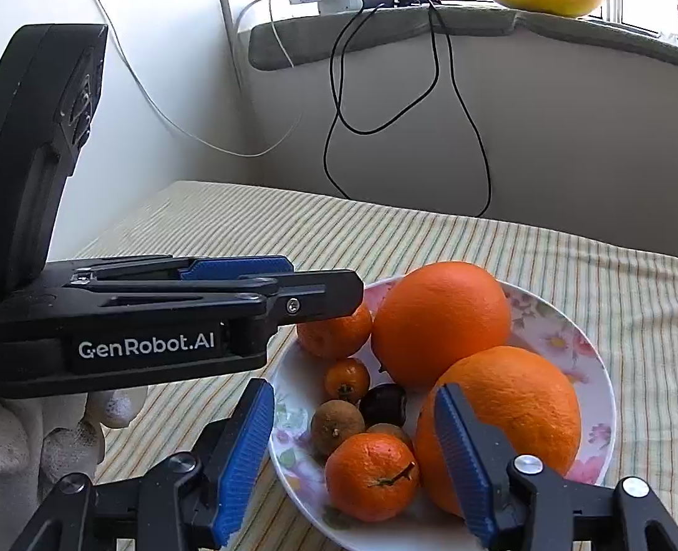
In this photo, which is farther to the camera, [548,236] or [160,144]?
[160,144]

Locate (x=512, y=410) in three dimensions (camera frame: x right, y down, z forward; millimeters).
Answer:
(61, 47, 119)

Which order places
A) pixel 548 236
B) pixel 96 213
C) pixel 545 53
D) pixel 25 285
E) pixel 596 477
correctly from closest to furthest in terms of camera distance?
pixel 25 285 < pixel 596 477 < pixel 548 236 < pixel 545 53 < pixel 96 213

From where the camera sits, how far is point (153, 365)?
0.268ft

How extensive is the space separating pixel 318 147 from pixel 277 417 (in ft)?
1.704

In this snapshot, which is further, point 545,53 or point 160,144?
point 160,144

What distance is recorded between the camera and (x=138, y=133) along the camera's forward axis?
1.565 ft

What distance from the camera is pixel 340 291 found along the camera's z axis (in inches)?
5.64

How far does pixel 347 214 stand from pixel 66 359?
0.323 metres

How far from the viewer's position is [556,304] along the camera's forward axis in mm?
247

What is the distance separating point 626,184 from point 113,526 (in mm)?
587

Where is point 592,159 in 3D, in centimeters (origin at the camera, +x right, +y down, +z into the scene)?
(33.6, -15.9, 41.4)

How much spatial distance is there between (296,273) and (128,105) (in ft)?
1.587

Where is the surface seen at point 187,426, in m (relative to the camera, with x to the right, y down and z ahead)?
(-0.095, 0.092, 0.211)

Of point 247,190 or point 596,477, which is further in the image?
point 247,190

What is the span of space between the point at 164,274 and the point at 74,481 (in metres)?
0.112

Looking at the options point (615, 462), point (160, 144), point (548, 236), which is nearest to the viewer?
point (615, 462)

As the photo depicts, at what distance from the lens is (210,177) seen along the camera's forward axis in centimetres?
62.0

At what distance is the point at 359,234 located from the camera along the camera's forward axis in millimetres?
347

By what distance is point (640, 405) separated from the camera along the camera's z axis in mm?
170

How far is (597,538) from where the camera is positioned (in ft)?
0.176

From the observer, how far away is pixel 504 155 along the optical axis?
1.577ft
